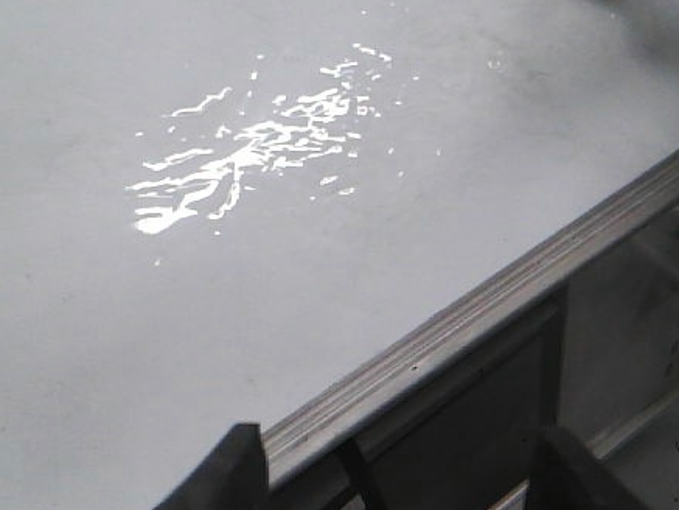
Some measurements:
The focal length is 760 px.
If I'm looking through this camera, how far away is pixel 597,25 in inches? Tell me briefly. Looks like 12.3 inches.
What's the z-distance of pixel 463,61 from the camera in inches? Tell me briefly. Roughly 11.6 inches from the viewpoint.
In three-dimensional space, how far apart are pixel 280,321 and pixel 204,443 in inches? Tell me briefly. Approximately 2.0 inches.
Tell me the distance between pixel 316,39 and pixel 597,25. Answer in inches. Tell me briefly. It comes to 4.8 inches.
Quick check: how far is pixel 463,61 from pixel 288,352 in inches? Tell me briefly. About 5.1 inches apart.
